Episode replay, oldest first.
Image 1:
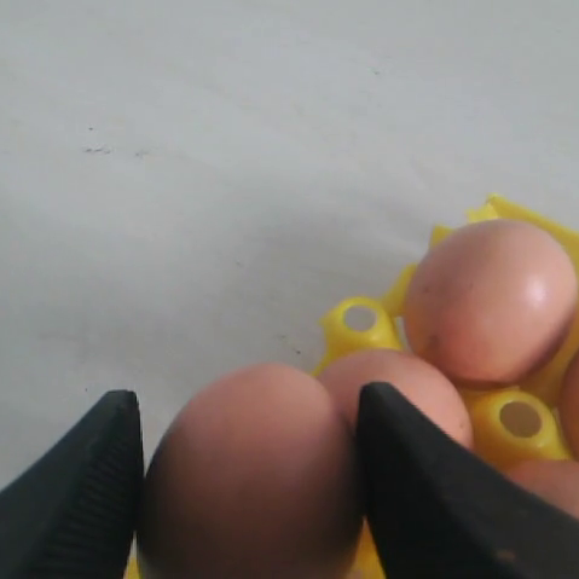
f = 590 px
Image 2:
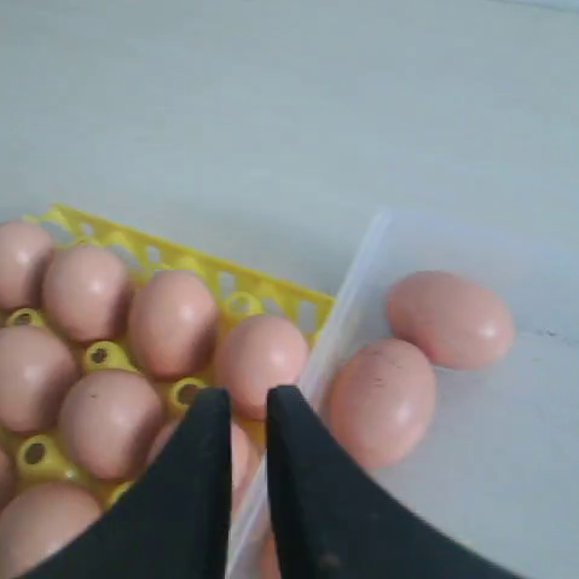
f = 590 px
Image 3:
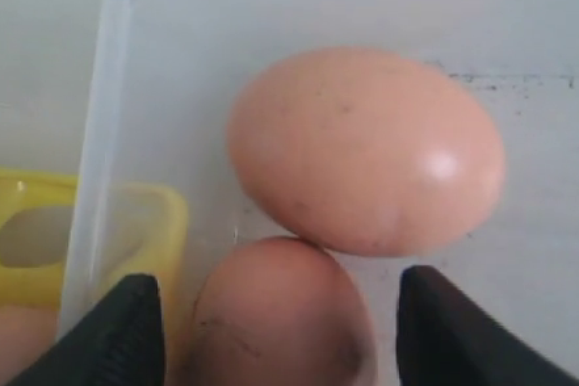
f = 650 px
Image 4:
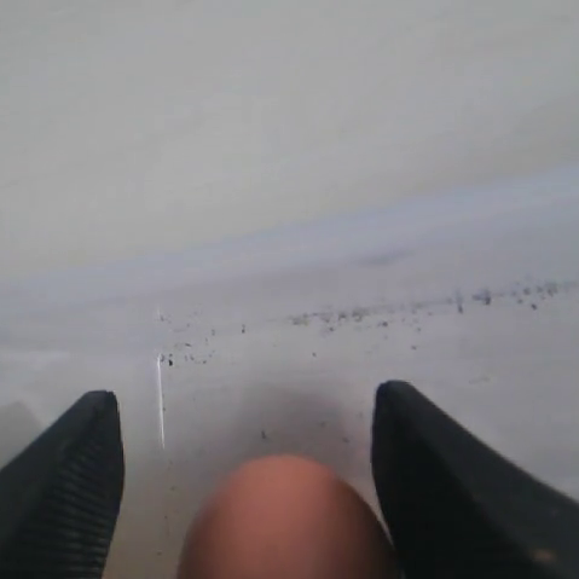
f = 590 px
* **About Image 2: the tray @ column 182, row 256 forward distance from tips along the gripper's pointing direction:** 0.194 m.
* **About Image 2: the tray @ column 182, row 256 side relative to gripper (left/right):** Left.
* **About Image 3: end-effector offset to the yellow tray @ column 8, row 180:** Left 0.065 m, then up 0.008 m, then forward 0.046 m.
